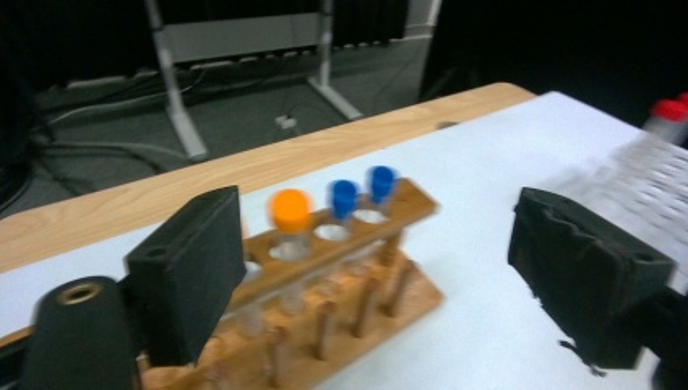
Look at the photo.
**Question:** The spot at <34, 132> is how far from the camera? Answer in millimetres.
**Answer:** Around 1395 mm.

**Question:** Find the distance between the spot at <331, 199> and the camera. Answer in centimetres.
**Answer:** Around 18.6 cm.

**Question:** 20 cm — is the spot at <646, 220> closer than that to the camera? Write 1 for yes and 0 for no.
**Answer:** 0

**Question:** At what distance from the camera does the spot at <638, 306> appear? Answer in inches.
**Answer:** Around 2.4 in.

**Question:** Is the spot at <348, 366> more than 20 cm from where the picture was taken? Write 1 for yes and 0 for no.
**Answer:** 1

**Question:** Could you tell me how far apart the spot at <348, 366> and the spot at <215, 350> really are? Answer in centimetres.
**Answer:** Around 8.7 cm.

